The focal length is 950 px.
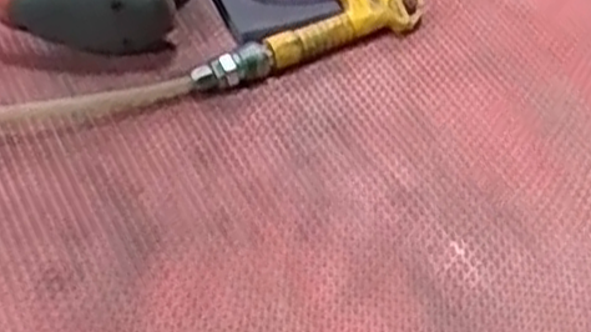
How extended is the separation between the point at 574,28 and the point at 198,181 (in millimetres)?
301

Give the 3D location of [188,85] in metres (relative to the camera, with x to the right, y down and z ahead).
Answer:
(-0.070, -0.053, 0.631)

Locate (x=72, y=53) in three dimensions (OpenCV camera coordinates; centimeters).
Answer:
(-16.4, -8.4, 71.8)

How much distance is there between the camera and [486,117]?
0.619 meters

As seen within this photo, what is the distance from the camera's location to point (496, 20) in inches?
27.12

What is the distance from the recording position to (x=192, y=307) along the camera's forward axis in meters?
0.513

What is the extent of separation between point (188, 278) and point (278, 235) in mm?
57

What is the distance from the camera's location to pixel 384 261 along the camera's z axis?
53.1 cm

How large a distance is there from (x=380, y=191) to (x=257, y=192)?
7.3 centimetres

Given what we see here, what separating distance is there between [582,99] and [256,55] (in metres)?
0.222

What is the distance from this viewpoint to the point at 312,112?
0.622m

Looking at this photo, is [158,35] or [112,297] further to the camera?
[158,35]

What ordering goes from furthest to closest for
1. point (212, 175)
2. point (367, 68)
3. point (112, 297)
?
point (367, 68)
point (212, 175)
point (112, 297)

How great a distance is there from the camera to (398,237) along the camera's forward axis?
54.1 cm

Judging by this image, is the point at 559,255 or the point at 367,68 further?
the point at 367,68

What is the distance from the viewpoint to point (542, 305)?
50.9 cm

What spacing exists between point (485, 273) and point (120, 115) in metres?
0.255

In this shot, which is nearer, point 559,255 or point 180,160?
point 559,255

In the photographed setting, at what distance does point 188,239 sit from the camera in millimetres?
546

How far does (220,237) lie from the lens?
1.789ft

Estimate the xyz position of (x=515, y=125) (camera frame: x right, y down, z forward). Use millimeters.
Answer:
(144, -26, 613)

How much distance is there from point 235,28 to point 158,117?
0.097 m

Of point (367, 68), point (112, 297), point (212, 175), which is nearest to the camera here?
point (112, 297)
